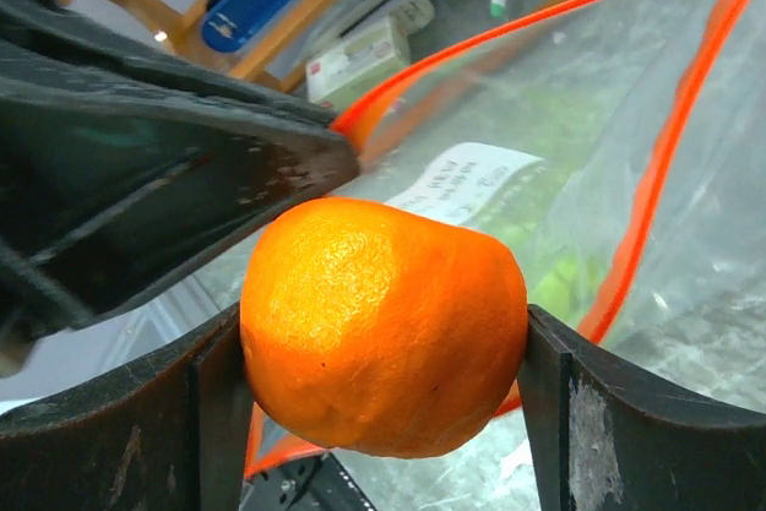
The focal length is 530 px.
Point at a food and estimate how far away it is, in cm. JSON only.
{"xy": [384, 303], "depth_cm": 10.7}
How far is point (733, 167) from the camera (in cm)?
37.1
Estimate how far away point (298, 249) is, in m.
0.114
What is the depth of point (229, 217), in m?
0.140
